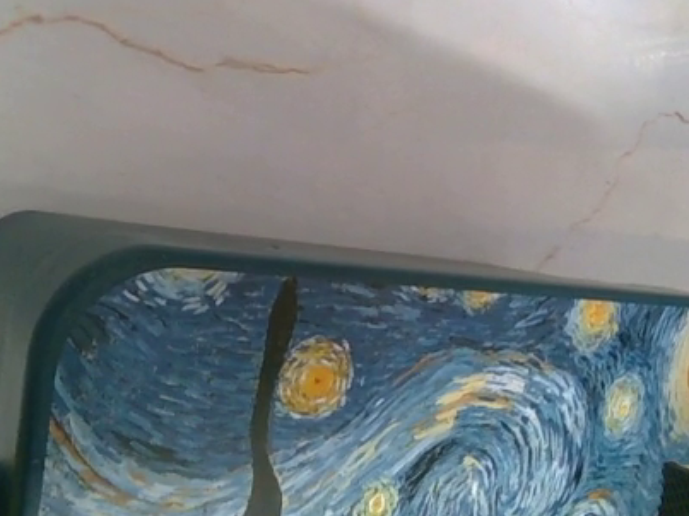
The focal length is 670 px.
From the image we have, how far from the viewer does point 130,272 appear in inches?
3.31

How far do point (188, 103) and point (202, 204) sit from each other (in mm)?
25

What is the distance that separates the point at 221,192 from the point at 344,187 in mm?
40

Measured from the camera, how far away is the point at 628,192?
0.284m

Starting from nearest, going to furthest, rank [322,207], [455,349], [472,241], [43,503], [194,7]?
[43,503] < [455,349] < [194,7] < [322,207] < [472,241]

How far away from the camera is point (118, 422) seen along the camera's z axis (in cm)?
8.6

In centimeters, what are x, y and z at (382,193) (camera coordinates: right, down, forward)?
(1.1, -2.0, 20.5)

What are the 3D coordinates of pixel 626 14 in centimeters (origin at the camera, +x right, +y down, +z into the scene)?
(11.0, -9.5, 26.4)

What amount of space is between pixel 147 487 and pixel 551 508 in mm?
96

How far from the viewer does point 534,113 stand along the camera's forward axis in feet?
0.792

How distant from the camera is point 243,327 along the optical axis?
9.6cm

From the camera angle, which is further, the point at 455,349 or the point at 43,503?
the point at 455,349

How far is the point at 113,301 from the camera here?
8.3 cm

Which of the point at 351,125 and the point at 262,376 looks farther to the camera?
the point at 351,125

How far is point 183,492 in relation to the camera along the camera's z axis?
0.095 m

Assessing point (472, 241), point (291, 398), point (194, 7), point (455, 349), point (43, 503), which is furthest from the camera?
point (472, 241)

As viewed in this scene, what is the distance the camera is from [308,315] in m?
0.103

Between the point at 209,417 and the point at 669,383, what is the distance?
0.124 m

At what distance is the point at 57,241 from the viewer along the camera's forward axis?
0.104 meters

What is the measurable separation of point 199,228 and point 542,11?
0.147 meters

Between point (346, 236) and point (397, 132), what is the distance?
3.6 centimetres

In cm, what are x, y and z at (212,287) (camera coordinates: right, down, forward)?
(-1.8, 0.4, 9.2)

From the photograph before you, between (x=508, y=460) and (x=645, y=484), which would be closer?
(x=508, y=460)
